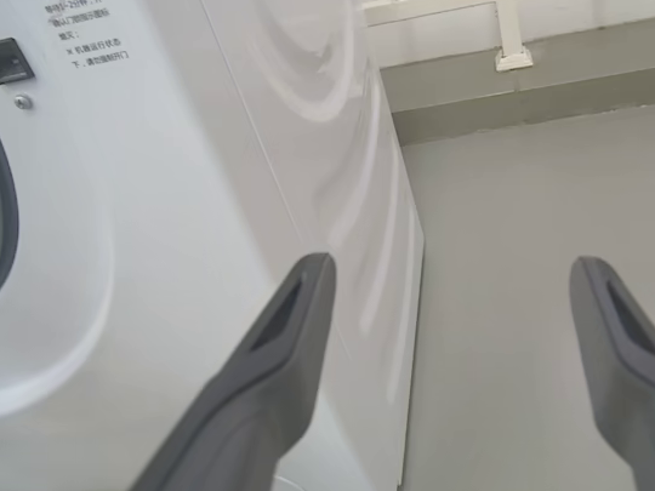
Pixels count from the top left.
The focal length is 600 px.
Prompt: I'd like the distance from the camera to the spot at (479, 291). Measure in inches.
Response: 27.8 in.

Prompt: Which is nearest the camera out of the spot at (266, 253) and the spot at (121, 123)?
Response: The spot at (121, 123).

Prompt: what depth is the spot at (10, 307) at
Measure in inches.
Response: 16.9 in.

Prompt: Work out how far the spot at (459, 220) is from the camera's viewpoint. Measure in inches.
Response: 32.4 in.

Prompt: In this picture, how far from the camera is the spot at (83, 324), in inches?
Response: 16.1 in.

Prompt: dist the spot at (121, 123) to the spot at (479, 291), in inches?
Response: 19.8 in.

